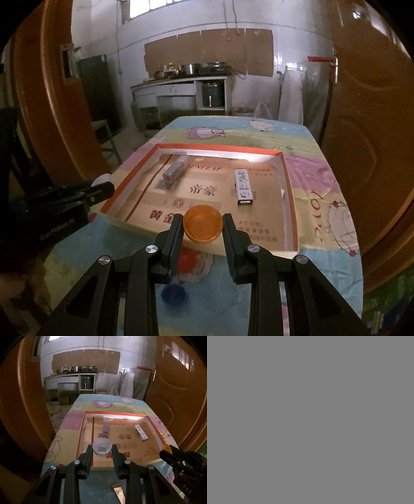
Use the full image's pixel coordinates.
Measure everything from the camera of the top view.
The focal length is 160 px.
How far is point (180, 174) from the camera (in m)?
0.328
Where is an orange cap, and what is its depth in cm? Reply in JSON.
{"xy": [203, 226], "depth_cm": 11.7}
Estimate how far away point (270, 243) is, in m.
0.197
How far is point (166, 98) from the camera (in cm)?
183.3
